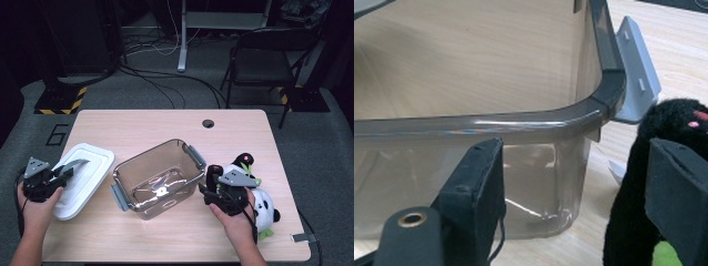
Input: I'd like the distance from the camera to the point at <569, 51>. No need to be exact.
Output: 277 mm
Input: what's the real distance the point at <450, 66> to the point at <563, 172>
No need to be exact.
Output: 168 mm
Input: Based on this photo, what's the distance between the point at <498, 40> and the point at <569, 51>? No need to be exact.
Output: 62 mm
Input: Quick one: depth of the point at <357, 45>? No need to be exact.
Output: 270 mm
Input: What distance separates the point at <563, 172> from the camera? No need to be exact.
Output: 165 mm
Input: Say which is nearer to the lens: the point at <498, 40> or the point at <666, 124>.
Output: The point at <666, 124>
